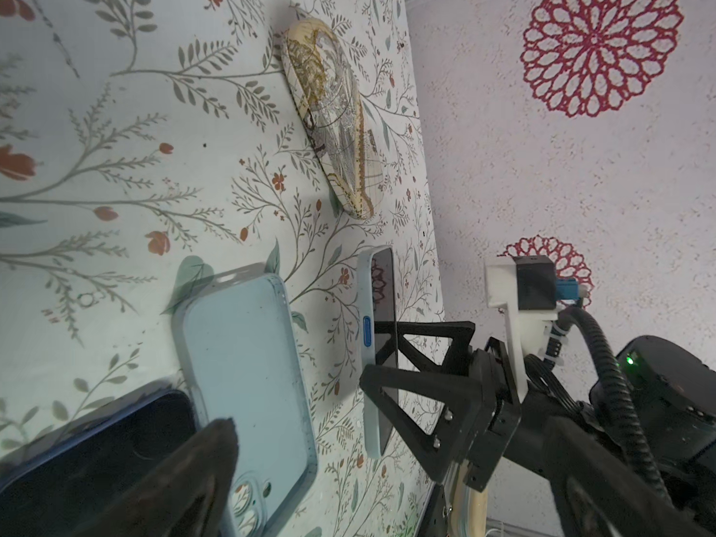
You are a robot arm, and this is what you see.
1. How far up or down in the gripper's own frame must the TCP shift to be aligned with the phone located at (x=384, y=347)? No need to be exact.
Shift 9 centimeters down.
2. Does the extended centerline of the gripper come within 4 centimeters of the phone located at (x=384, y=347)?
no
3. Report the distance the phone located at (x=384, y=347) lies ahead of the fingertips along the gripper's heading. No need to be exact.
Around 13 centimeters to go.
